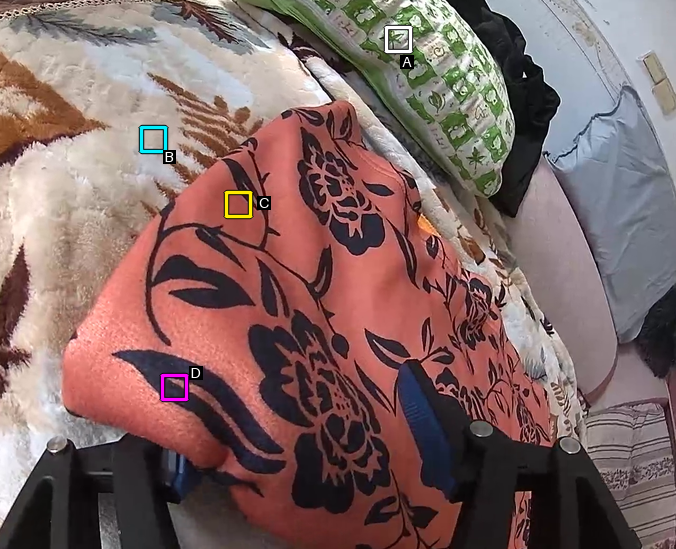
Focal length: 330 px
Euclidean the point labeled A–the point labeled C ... 33 cm
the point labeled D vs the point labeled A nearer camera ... the point labeled D
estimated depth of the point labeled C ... 12 cm
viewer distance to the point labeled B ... 14 cm
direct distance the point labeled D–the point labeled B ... 13 cm
